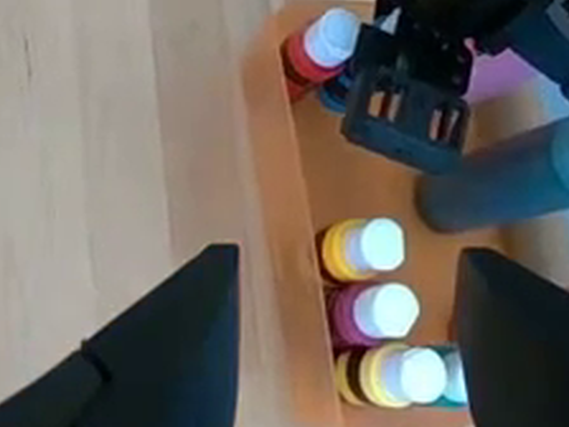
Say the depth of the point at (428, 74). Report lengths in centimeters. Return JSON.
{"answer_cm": 38.8}
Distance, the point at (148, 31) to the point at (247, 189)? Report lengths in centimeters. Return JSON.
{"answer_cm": 11.4}
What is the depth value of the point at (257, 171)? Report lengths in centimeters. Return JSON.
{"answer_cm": 51.4}
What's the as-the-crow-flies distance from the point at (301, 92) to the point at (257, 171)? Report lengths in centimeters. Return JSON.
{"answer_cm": 5.7}
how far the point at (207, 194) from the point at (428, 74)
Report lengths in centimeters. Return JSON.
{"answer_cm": 16.7}
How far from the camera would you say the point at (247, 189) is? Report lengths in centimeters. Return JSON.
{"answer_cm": 50.8}
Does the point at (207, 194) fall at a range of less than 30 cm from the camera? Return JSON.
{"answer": false}
